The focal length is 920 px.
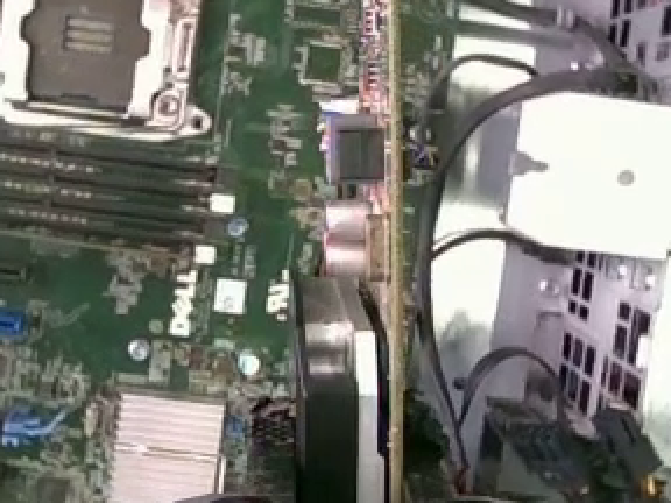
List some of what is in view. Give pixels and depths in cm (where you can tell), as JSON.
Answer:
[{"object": "CPU socket", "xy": [82, 31], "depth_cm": 34.9}, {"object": "gpu", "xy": [380, 182]}, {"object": "motherboard", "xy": [68, 182], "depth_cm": 35.5}]

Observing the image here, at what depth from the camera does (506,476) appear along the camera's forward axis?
30.7cm

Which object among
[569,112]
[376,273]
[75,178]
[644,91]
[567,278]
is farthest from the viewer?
[567,278]

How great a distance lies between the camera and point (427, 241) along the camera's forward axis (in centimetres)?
36.7

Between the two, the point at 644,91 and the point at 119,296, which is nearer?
the point at 644,91

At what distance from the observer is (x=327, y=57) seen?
0.36m

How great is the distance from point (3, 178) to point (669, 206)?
244 mm

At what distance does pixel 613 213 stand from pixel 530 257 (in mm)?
96

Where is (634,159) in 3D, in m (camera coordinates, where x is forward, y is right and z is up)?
(0.290, 0.094, 0.029)

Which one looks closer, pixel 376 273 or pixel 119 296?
pixel 376 273

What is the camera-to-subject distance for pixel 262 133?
0.36m

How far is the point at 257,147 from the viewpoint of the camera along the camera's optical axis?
0.36m

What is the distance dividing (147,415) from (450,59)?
0.18 meters

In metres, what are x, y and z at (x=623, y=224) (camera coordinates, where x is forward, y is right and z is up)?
(0.292, 0.090, 0.009)

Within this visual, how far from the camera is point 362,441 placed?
0.434 feet

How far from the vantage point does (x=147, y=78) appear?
35.0 cm

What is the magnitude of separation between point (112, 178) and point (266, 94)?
0.07m

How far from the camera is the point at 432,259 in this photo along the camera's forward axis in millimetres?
371
